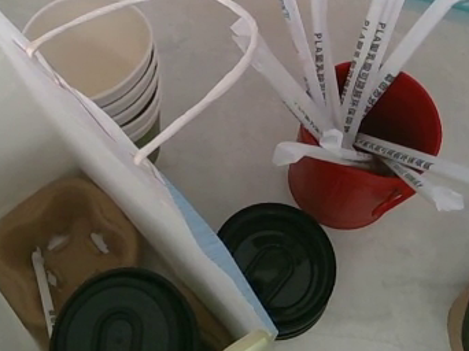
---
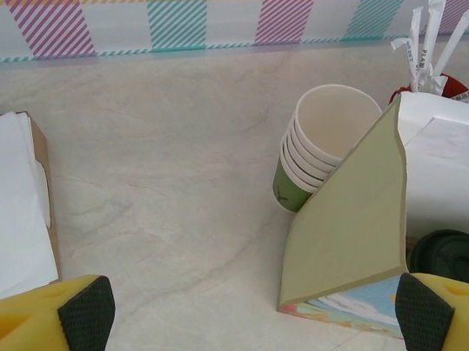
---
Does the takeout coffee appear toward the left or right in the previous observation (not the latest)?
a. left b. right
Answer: a. left
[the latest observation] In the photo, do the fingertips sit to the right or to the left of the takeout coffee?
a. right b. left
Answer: b. left
